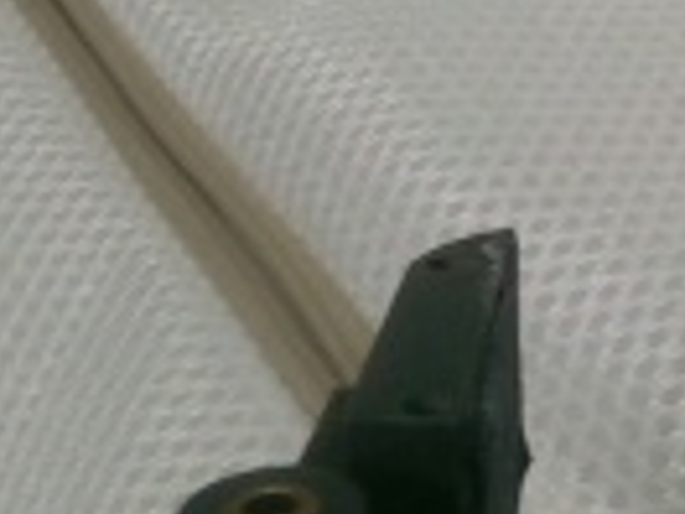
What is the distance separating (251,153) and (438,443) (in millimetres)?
112

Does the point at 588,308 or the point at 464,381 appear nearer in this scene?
the point at 464,381

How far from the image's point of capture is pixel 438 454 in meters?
0.073

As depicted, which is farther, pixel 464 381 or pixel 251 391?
pixel 251 391

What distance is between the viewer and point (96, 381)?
0.162 metres

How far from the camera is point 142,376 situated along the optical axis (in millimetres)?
159

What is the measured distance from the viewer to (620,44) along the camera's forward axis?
0.175 metres

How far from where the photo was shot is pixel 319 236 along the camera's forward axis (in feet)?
0.552

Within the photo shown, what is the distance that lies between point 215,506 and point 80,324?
0.334ft

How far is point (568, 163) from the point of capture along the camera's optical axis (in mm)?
162

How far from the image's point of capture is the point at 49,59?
0.677 feet

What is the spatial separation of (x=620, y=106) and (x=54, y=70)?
0.312 feet

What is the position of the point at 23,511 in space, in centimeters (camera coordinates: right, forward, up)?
(-3.8, 15.1, -3.1)

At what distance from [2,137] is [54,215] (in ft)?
0.068

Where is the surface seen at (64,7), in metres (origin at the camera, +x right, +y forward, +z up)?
(-0.046, 0.214, 0.043)

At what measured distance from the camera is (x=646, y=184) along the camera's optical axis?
156 millimetres

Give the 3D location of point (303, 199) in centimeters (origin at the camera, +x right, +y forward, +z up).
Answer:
(-0.5, 17.2, 0.8)

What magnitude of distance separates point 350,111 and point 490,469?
0.350 ft

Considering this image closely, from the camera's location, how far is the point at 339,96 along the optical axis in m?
0.180

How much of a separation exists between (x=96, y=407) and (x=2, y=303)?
29mm
